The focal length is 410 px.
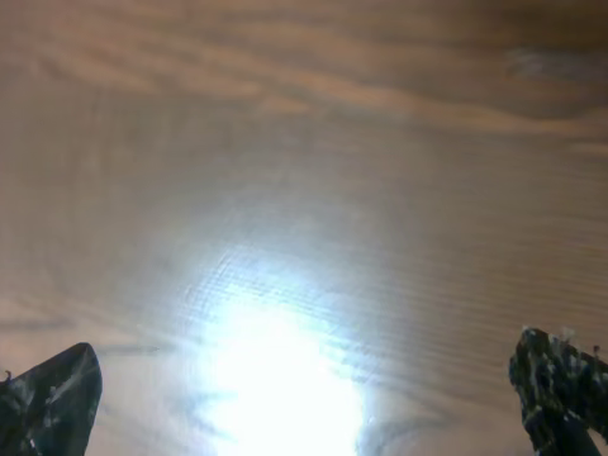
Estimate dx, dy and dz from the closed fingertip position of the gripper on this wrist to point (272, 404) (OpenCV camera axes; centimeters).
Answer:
(-2.0, 9.1, 19.5)

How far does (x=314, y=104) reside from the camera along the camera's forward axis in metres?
0.255

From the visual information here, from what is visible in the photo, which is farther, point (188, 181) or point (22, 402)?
point (188, 181)

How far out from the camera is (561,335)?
0.817 feet

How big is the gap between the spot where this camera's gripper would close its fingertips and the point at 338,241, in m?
0.174

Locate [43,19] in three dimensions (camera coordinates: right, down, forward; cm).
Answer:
(-18.1, -14.5, 27.9)

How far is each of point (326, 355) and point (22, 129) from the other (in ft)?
0.893

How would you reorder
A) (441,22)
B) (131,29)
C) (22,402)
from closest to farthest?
(22,402) → (441,22) → (131,29)

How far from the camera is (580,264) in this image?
24.1 cm

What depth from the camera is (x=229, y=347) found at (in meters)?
0.290

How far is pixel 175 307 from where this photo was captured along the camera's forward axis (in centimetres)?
29.3

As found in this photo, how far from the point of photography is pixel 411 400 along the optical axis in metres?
0.272

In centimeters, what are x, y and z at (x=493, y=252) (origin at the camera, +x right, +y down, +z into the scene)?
(11.4, 1.5, 24.9)

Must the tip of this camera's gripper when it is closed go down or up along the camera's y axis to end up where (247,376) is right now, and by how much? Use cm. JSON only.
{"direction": "down", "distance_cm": 7.1}

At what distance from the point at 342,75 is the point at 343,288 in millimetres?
133

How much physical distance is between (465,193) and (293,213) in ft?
0.348

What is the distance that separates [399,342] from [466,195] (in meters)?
0.102

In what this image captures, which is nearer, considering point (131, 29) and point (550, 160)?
point (550, 160)

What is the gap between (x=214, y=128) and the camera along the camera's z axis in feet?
0.880

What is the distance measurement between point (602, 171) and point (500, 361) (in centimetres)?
12.6

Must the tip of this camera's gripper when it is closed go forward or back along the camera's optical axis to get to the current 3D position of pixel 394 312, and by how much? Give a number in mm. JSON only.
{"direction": "forward", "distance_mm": 170}

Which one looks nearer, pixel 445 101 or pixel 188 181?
pixel 445 101

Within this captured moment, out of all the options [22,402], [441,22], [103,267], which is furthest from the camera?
[103,267]

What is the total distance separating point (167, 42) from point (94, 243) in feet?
0.497

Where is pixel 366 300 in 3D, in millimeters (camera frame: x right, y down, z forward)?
(40, 47, 267)

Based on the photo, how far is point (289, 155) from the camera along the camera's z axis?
0.861 ft

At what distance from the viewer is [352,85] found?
0.249 meters
